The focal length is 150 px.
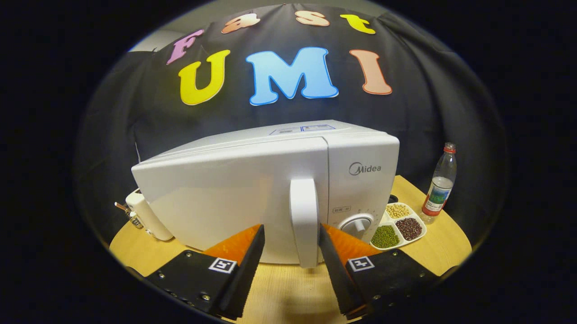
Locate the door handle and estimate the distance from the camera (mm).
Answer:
[304, 220], 101 mm

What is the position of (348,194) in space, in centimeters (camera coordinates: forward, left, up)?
(12.1, -4.9, -2.7)

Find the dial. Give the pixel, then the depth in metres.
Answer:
(357, 223), 0.132 metres

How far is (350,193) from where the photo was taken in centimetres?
12.1

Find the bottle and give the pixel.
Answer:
(439,184)

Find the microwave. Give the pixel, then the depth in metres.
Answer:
(270, 189), 0.123 metres

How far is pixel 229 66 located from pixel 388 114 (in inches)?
28.50

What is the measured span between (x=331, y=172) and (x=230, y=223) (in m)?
0.128

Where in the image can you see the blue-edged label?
(303, 129)

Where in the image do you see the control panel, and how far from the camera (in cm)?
(363,180), 11.5 cm

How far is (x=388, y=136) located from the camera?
4.08 inches

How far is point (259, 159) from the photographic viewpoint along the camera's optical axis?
111 mm

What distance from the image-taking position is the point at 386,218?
25.9 cm

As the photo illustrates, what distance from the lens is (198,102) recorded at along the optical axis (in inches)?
20.32

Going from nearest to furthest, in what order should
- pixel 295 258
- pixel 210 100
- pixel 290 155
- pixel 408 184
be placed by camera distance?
pixel 290 155 → pixel 295 258 → pixel 408 184 → pixel 210 100

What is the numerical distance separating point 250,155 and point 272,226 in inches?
3.55

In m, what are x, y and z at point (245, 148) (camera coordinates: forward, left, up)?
(0.115, 0.038, 0.018)

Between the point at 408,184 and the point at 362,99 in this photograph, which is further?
the point at 362,99

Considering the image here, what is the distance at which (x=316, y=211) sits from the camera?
10.0 cm

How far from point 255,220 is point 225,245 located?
5.3cm

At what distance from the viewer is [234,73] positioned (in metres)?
0.471

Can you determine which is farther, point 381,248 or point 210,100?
point 210,100

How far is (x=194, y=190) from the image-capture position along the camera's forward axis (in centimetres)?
13.0
